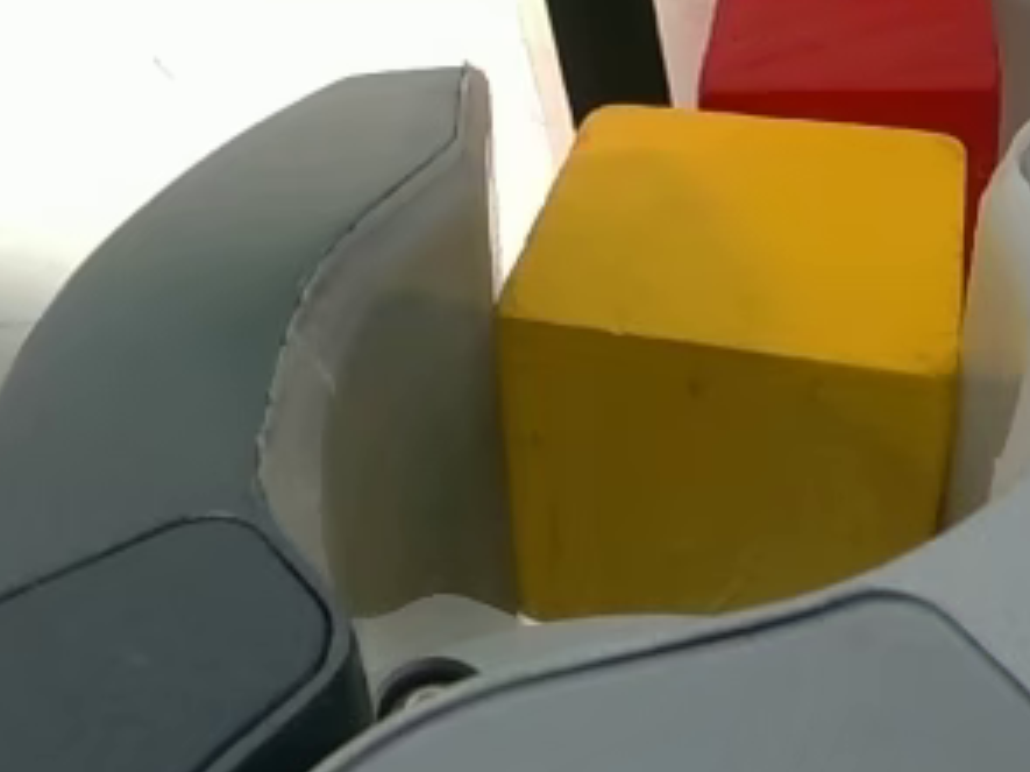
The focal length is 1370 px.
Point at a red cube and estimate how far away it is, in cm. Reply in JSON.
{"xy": [850, 40], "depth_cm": 19.1}
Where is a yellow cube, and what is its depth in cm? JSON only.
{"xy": [741, 483], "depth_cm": 11.7}
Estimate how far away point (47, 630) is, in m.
0.070
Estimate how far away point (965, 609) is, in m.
0.061
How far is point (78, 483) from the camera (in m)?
0.078
